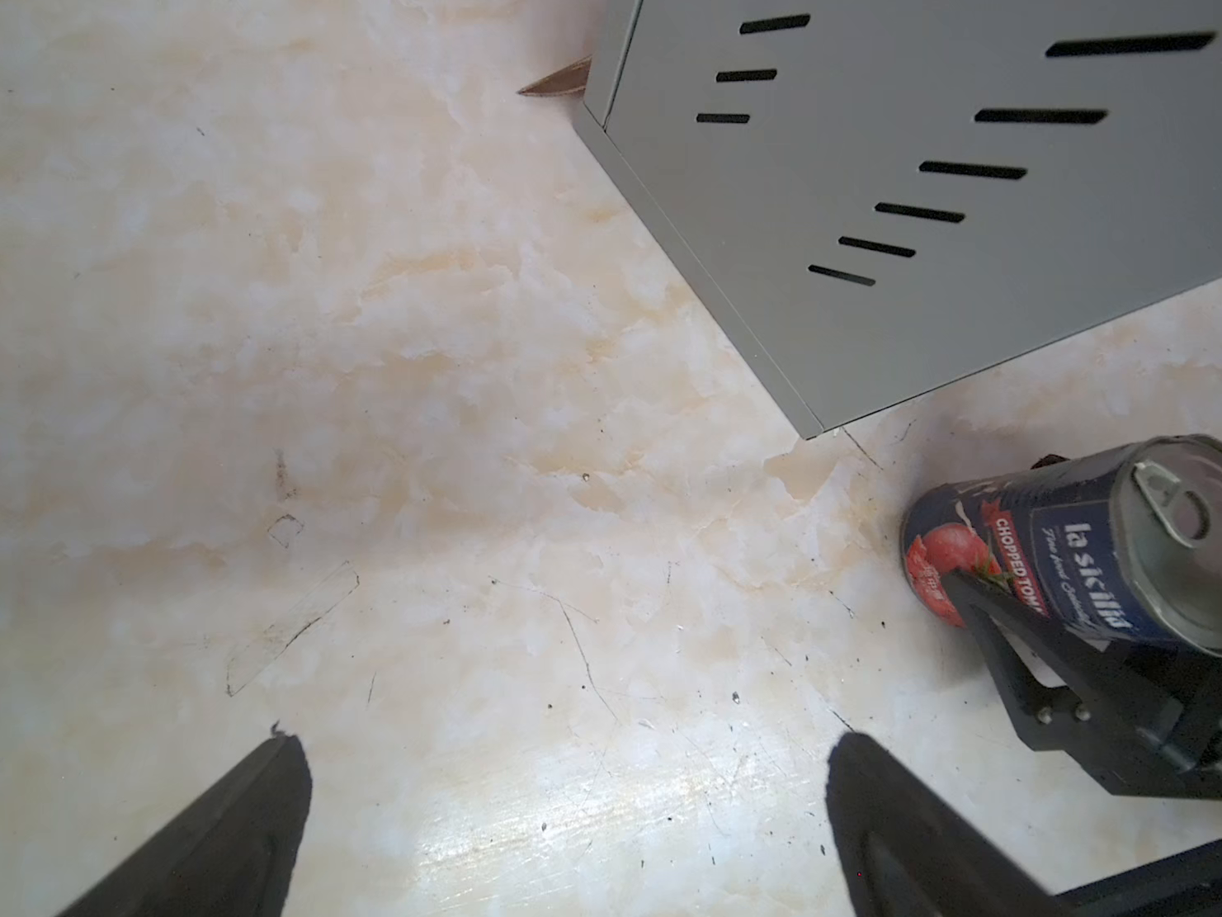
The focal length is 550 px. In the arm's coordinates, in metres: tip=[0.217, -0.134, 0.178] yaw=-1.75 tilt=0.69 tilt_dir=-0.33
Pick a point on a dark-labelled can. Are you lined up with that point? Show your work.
Dark-labelled can: pixel (1139, 539)
Where the gripper would land if it went straight down: (511, 655)
Offset right in the picture: about 0.213 m
Offset up in the picture: about 0.043 m
Picture right, in the arm's axes = (cos(yaw), sin(yaw)) = (cos(-1.75), sin(-1.75)) = (-0.178, -0.984)
Picture up, in the arm's axes = (-sin(yaw), cos(yaw)) = (0.984, -0.178)
Move = offset right * picture right + offset up * picture up = 0.213 * (-0.178, -0.984) + 0.043 * (0.984, -0.178) = (0.004, -0.217) m
Target = tip + move = (0.217, -0.134) + (0.004, -0.217) = (0.221, -0.351) m
Distance to move = sqrt(0.004^2 + (-0.217)^2) = 0.217 m
Lined up (within 0.02 m)? 0.217 >= 0.02, so no
